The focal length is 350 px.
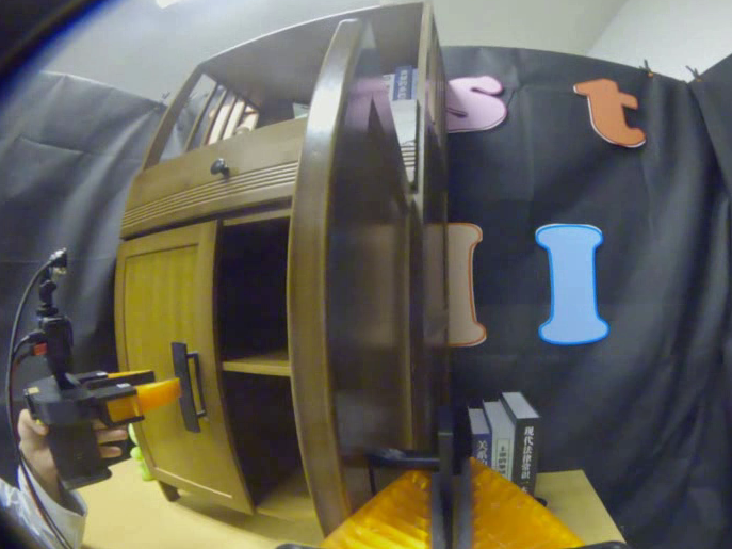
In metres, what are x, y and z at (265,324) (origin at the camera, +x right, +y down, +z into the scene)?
(-0.241, 0.125, 0.781)

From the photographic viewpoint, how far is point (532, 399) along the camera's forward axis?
0.689 m

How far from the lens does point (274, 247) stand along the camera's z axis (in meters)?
0.706

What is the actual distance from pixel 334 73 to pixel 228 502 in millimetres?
670

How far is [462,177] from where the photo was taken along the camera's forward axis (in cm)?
79.7

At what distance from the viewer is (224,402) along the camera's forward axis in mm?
461

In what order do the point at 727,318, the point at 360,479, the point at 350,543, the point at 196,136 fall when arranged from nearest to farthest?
the point at 350,543, the point at 360,479, the point at 727,318, the point at 196,136

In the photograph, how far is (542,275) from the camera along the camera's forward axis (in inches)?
28.10

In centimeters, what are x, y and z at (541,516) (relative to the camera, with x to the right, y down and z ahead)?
(4.8, 8.1, 6.7)

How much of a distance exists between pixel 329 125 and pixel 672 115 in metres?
1.141

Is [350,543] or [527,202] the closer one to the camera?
[350,543]

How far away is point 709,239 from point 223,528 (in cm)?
135.7

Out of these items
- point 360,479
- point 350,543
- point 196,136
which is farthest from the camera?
point 196,136

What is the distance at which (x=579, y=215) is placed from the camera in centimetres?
70.1

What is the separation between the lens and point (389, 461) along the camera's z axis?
11.4 cm

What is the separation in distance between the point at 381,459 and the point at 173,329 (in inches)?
18.97

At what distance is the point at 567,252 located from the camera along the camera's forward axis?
70.0 cm

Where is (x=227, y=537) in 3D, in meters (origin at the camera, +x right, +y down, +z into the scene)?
(-0.320, 0.535, 0.434)

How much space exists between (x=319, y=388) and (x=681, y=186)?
99.7 centimetres

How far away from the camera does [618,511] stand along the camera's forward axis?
1.781 feet

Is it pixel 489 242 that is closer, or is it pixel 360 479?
pixel 360 479

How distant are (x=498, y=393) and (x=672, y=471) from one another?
24.36 inches
